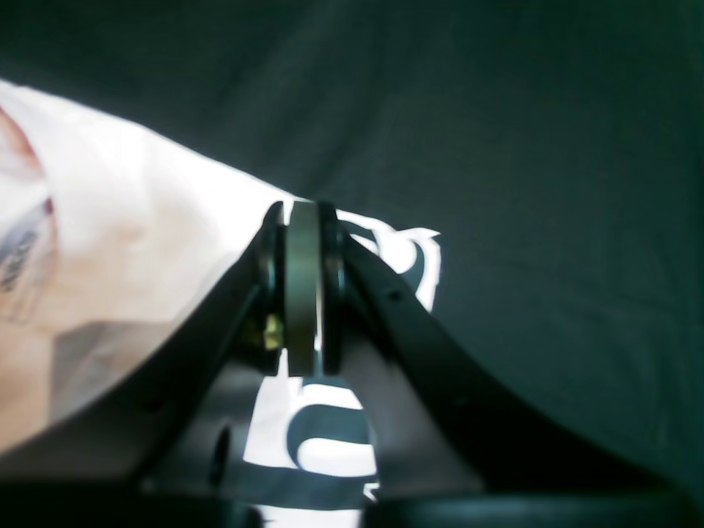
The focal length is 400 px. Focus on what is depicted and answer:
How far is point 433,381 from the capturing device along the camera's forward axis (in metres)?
0.063

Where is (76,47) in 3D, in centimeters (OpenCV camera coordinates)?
(-12.3, -9.7, 16.6)

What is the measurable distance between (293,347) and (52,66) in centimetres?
17.3

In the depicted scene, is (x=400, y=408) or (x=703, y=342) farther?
(x=703, y=342)

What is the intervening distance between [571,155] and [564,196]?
27mm

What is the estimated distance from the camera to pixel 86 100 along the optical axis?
6.61 inches

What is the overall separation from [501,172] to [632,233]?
11.7 cm

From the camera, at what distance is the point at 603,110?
11.21 inches

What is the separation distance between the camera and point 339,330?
0.312 feet

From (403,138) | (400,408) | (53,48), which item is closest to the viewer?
(400,408)

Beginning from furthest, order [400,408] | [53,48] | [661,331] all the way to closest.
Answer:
[661,331] → [53,48] → [400,408]

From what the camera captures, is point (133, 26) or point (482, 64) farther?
point (482, 64)

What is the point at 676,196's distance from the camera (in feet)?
1.030

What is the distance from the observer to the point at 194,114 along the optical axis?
0.611 ft

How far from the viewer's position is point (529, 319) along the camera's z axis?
269 millimetres

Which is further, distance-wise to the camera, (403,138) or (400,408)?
(403,138)

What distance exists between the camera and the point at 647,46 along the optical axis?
29.6 cm

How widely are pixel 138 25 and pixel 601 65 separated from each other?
0.929 ft

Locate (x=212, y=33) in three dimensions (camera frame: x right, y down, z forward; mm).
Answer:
(-68, -111, 188)

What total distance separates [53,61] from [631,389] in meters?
0.400

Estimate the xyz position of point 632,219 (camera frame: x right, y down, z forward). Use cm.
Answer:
(19.2, -3.1, 29.9)

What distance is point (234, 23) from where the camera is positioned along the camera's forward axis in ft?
0.628
